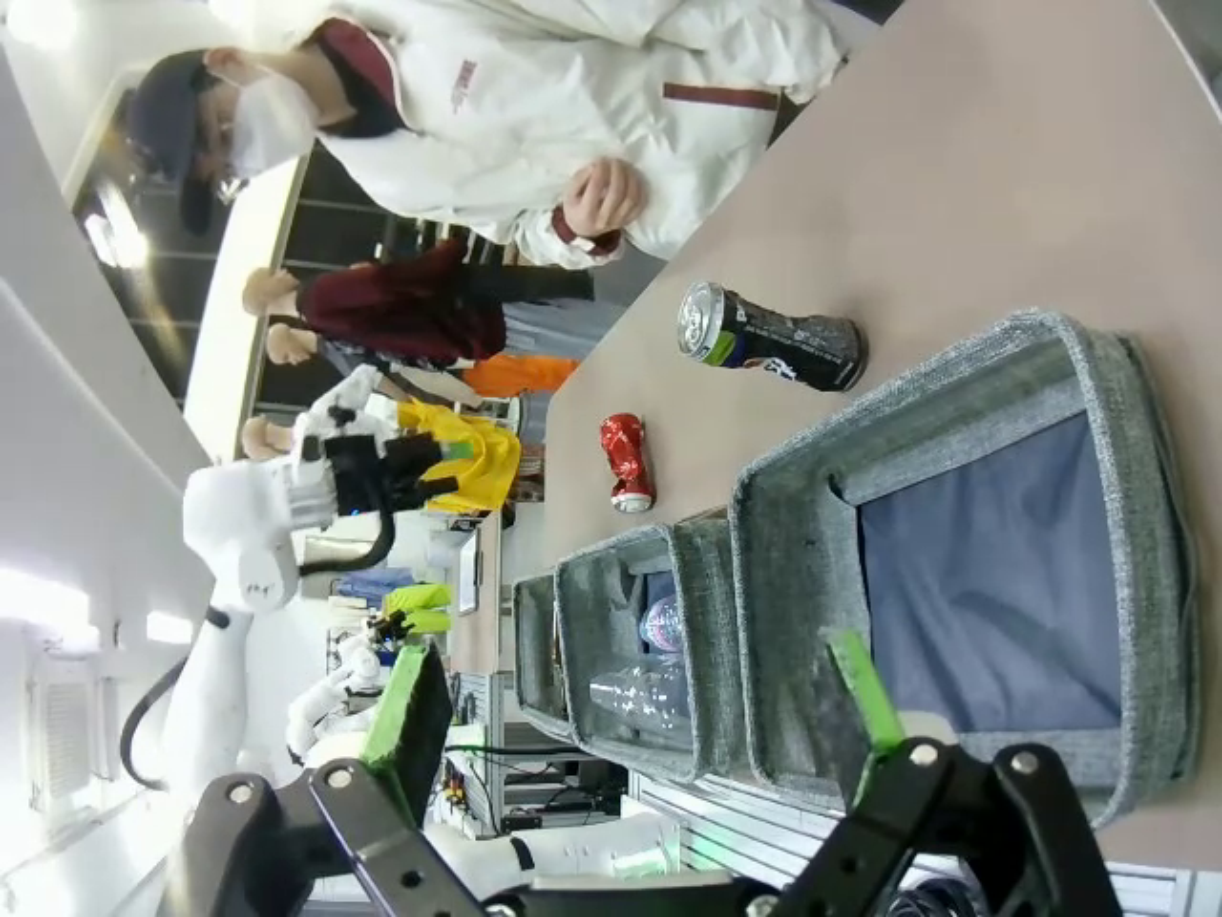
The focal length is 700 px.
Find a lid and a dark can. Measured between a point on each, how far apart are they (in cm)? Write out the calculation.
Lid: at (701, 306), depth ≈ 46.2 cm
Dark can: at (728, 333), depth ≈ 44.8 cm
Gap across the image ≈ 2.6 cm
Depth gap = 46.2 - 44.8 = 1.4 cm
Distance = √(gap across the image² + depth gap²) = √(2.6² + 1.4²) = 3.0 cm
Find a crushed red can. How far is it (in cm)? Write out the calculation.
Pixel: (621, 434)
Edge pixels: (618, 413), (636, 511)
Size in the image = √((636 - 618)² + (511 - 413)²) = 100 px
Real size ≈ 12.6 cm
Distance from the camera = focal length × real size / size in the image = 700 × 12.6 / 100 = 88.2 cm
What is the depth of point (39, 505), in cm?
211.8
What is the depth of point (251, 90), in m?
0.594
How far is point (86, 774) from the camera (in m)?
2.257
